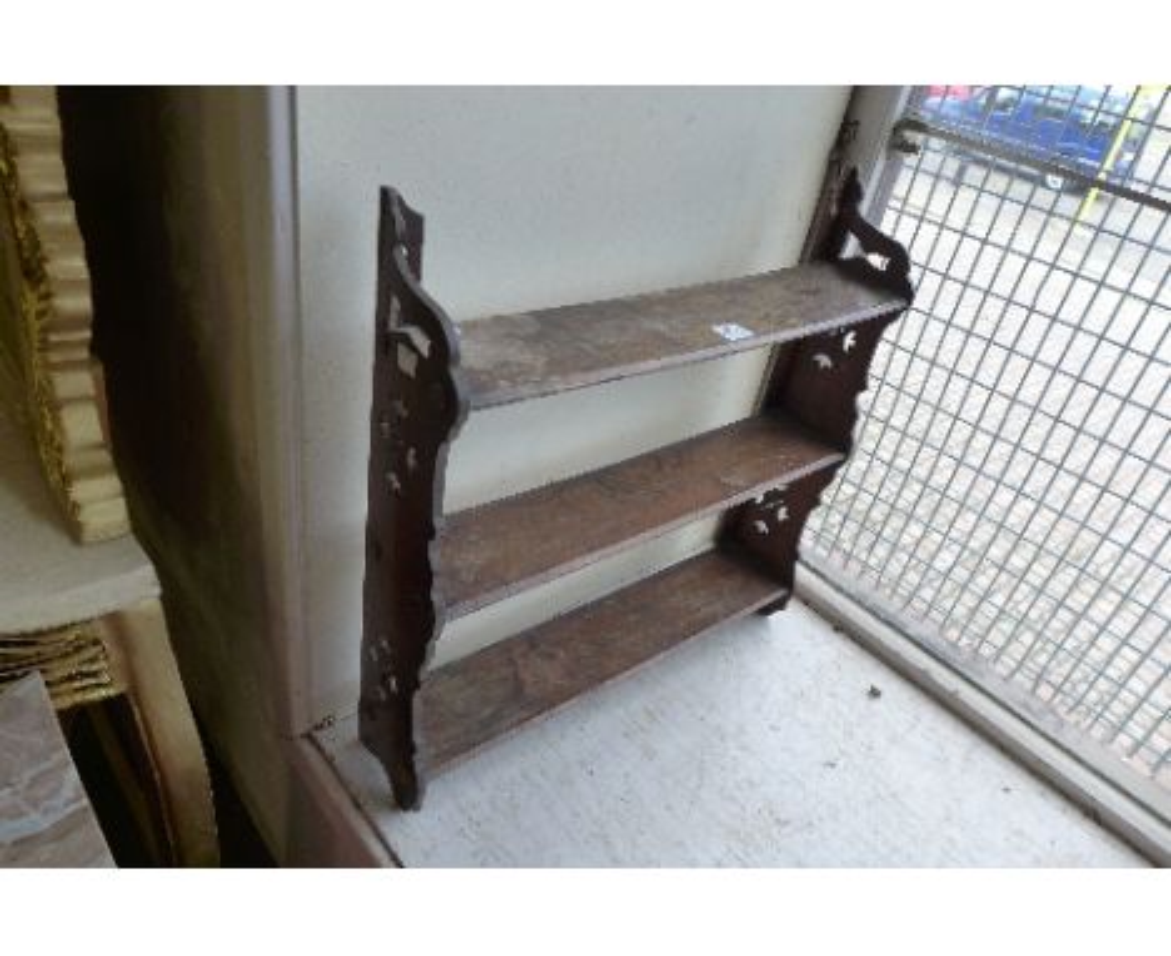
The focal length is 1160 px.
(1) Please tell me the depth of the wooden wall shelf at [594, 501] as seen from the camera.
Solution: about 1.187 m
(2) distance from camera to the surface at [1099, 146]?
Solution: about 1.137 m
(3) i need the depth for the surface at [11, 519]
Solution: about 1.051 m
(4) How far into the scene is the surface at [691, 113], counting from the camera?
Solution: about 1.080 m
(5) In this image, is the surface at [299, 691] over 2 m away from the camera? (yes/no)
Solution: no
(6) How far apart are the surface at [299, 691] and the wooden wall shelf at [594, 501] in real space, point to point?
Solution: about 0.361 m
